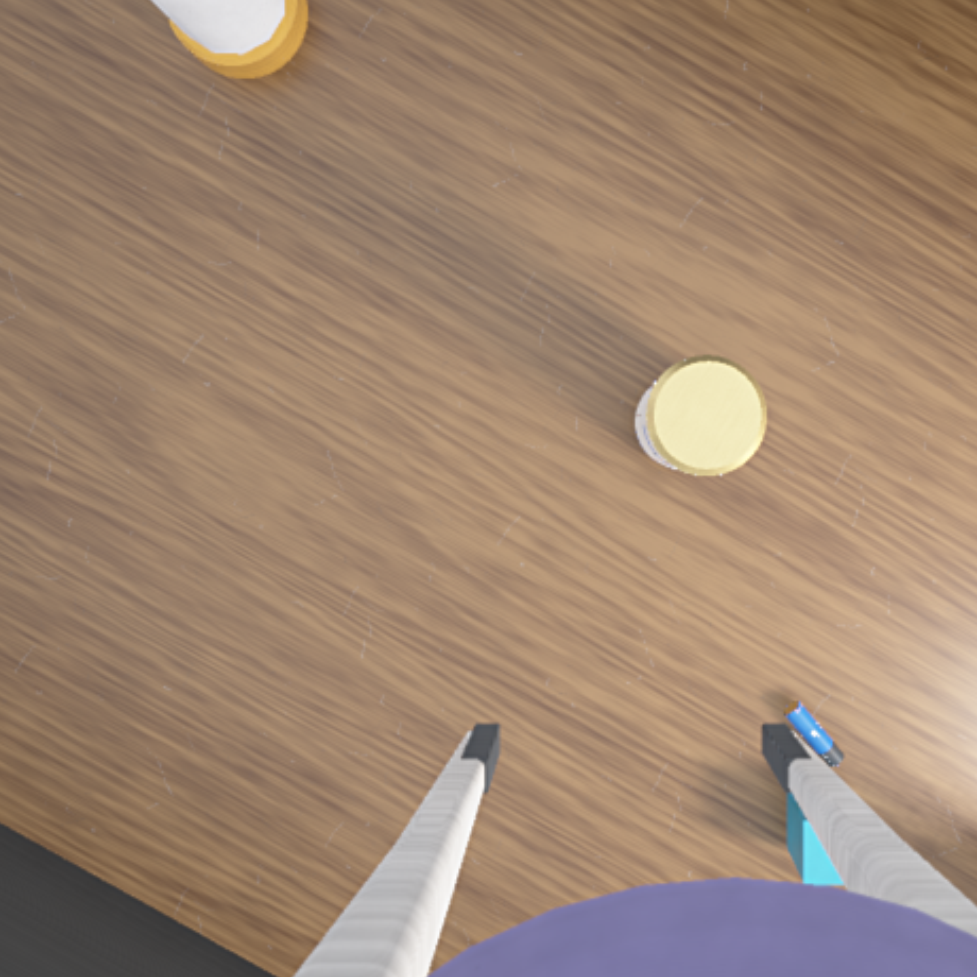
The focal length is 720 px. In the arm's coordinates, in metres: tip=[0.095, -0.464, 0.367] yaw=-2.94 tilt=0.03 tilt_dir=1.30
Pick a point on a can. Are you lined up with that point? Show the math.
Can: at (701, 417)
Going straight down, the gripper lands at: (608, 539)
Error right in the picture: about 0.049 m
Error up in the picture: about 0.083 m
Picture right, in the arm's axes = (cos(yaw), sin(yaw)) = (cos(-2.94), sin(-2.94)) = (-0.980, -0.200)
Picture up, in the arm's axes = (-sin(yaw), cos(yaw)) = (0.200, -0.980)
Move = error right * picture right + error up * picture up = 0.049 * (-0.980, -0.200) + 0.083 * (0.200, -0.980) = (-0.031, -0.091) m
Goal = tip + move = (0.095, -0.464) + (-0.031, -0.091) = (0.064, -0.555) m
Distance to move = sqrt((-0.031)^2 + (-0.091)^2) = 0.096 m
Lined up (within 0.02 m)? 0.096 >= 0.02, so no
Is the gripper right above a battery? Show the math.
Battery: at (814, 733)
Going straight down, the gripper lands at: (608, 539)
Error right in the picture: about 0.145 m
Error up in the picture: about -0.136 m
Picture right, in the arm's axes = (cos(yaw), sin(yaw)) = (cos(-2.94), sin(-2.94)) = (-0.980, -0.200)
Picture up, in the arm's axes = (-sin(yaw), cos(yaw)) = (0.200, -0.980)
Move = error right * picture right + error up * picture up = 0.145 * (-0.980, -0.200) + (-0.136) * (0.200, -0.980) = (-0.169, 0.104) m
Goal = tip + move = (0.095, -0.464) + (-0.169, 0.104) = (-0.074, -0.360) m
Distance to move = sqrt((-0.169)^2 + 0.104^2) = 0.198 m
Lined up (within 0.02 m)? 0.198 >= 0.02, so no
